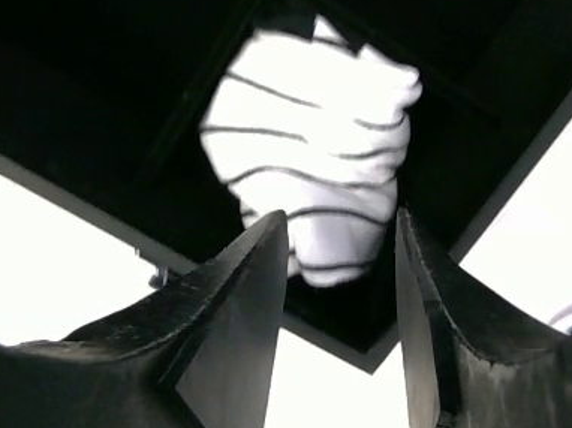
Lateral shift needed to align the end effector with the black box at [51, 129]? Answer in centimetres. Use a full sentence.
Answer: To line the gripper up with the black box at [51, 129], it needs to move 9 centimetres left.
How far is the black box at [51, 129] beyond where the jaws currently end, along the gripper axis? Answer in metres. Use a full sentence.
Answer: The along-axis distance from the fingertips to the black box at [51, 129] works out to 0.03 metres.
